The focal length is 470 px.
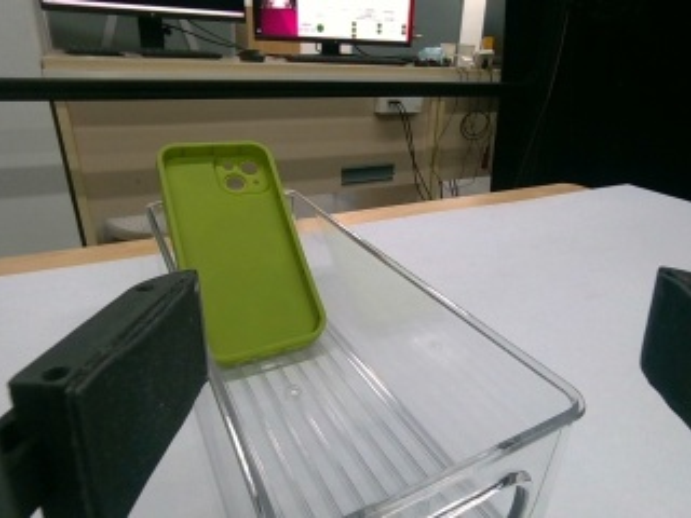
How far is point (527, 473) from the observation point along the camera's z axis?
134mm

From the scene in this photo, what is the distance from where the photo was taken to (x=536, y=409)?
0.503 ft

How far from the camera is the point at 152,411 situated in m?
0.07

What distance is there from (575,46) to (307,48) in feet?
3.11

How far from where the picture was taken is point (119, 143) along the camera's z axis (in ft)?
4.31

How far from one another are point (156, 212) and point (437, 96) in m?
1.15

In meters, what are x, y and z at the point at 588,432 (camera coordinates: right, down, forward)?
(0.121, 0.086, 0.225)

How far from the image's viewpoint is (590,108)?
1377 mm

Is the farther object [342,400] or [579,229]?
[579,229]

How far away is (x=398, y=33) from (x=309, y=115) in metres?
0.61

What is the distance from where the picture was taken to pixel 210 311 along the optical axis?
27.6cm

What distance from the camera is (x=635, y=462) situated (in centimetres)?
20.7

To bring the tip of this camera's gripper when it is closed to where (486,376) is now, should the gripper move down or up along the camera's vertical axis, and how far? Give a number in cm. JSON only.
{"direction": "down", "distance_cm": 3.7}

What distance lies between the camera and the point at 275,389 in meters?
0.25

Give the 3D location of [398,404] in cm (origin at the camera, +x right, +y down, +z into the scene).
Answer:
(2.8, 7.5, 24.1)

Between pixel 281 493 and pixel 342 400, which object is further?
pixel 342 400

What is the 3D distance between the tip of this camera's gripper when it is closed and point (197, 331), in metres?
0.05

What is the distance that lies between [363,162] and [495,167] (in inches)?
18.12

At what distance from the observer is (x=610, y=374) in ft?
0.87

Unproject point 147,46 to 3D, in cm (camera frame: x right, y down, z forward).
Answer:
(-68.7, -74.2, 166.4)

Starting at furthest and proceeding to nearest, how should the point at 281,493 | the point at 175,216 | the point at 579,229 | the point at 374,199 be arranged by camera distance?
the point at 374,199
the point at 579,229
the point at 175,216
the point at 281,493

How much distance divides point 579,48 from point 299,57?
926 millimetres

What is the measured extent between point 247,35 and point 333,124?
0.50 metres

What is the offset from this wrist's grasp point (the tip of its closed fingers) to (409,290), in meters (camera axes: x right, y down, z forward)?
(0.013, 0.007, 0.099)

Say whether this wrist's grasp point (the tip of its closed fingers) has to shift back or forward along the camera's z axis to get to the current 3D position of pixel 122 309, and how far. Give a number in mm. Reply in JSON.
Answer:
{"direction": "back", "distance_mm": 36}

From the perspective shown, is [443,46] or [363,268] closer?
[363,268]

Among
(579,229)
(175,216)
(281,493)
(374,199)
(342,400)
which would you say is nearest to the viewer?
(281,493)
